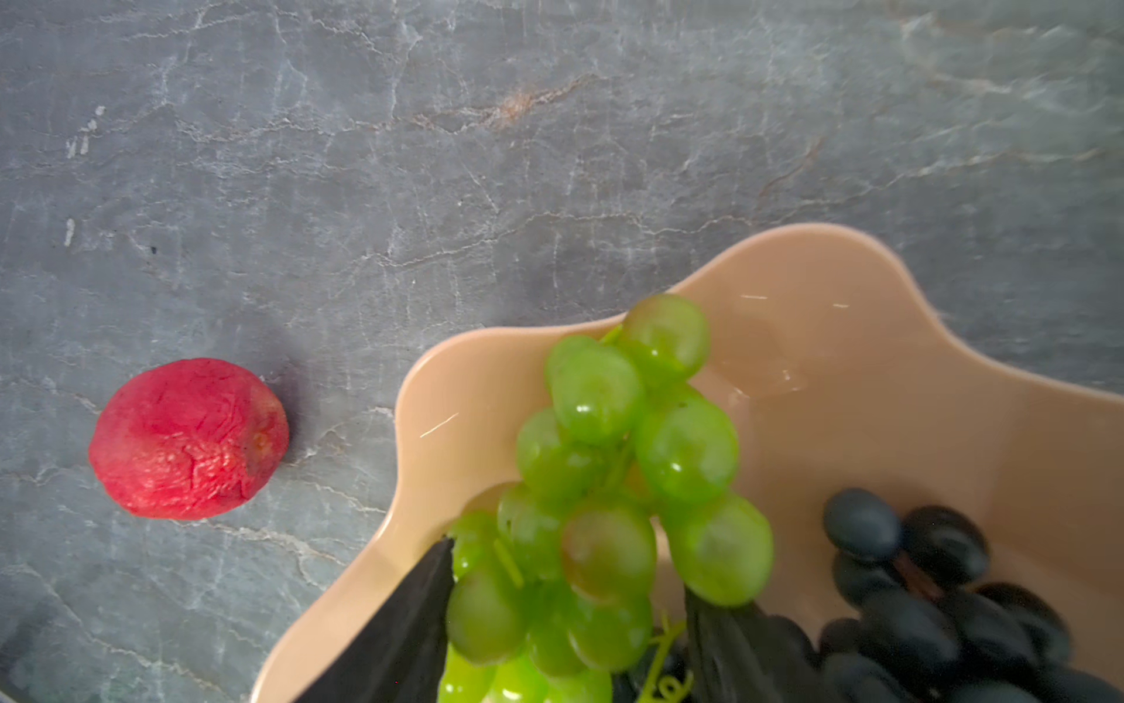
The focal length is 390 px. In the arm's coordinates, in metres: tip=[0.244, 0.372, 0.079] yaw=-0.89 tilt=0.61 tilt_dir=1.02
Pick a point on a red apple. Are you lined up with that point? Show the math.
Red apple: at (189, 443)
Going straight down, the gripper lands at: (598, 488)
Error right in the picture ≈ -0.143 m
Error up in the picture ≈ 0.021 m
Picture right, in the arm's axes = (cos(yaw), sin(yaw)) = (cos(-0.89), sin(-0.89)) = (0.629, -0.777)
Picture up, in the arm's axes = (-sin(yaw), cos(yaw)) = (0.777, 0.629)
Move = error right × picture right + error up × picture up = -0.143 × (0.629, -0.777) + 0.021 × (0.777, 0.629) = (-0.074, 0.124) m
Target = tip + move = (0.244, 0.372) + (-0.074, 0.124) = (0.170, 0.496) m
Distance to move = √((-0.074)² + 0.124²) = 0.144 m
Lined up (within 0.02 m)? 0.144 ≥ 0.02, so no
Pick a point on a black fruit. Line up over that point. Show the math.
Black fruit: at (860, 521)
Going straight down, the gripper lands at: (598, 488)
Error right in the picture ≈ 0.079 m
Error up in the picture ≈ 0.004 m
Picture right, in the arm's axes = (cos(yaw), sin(yaw)) = (cos(-0.89), sin(-0.89)) = (0.629, -0.777)
Picture up, in the arm's axes = (-sin(yaw), cos(yaw)) = (0.777, 0.629)
Move = error right × picture right + error up × picture up = 0.079 × (0.629, -0.777) + 0.004 × (0.777, 0.629) = (0.053, -0.059) m
Target = tip + move = (0.244, 0.372) + (0.053, -0.059) = (0.297, 0.313) m
Distance to move = √(0.053² + (-0.059)²) = 0.079 m
Lined up already (within 0.02 m)? 0.079 ≥ 0.02, so no
